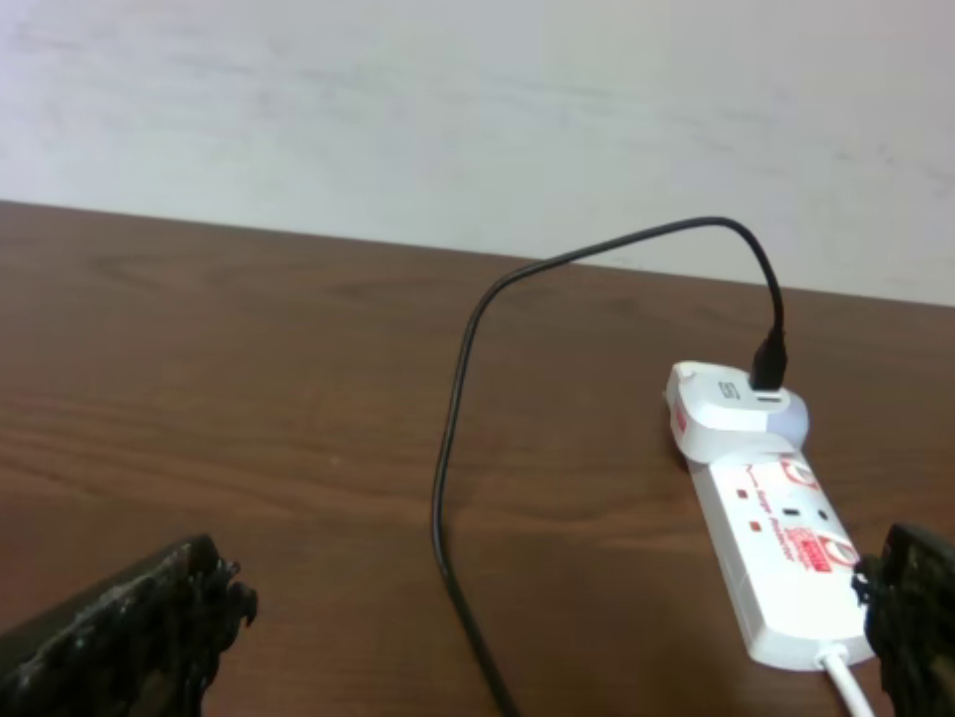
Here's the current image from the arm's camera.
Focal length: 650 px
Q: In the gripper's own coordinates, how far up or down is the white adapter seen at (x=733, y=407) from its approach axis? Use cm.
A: down 9.6 cm
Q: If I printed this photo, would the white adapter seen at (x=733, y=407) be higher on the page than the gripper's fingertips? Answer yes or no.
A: yes
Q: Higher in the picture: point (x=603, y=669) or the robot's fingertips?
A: the robot's fingertips
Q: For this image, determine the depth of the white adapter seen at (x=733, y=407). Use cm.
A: 34.2 cm
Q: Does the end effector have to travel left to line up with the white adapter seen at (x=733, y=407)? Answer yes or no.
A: no
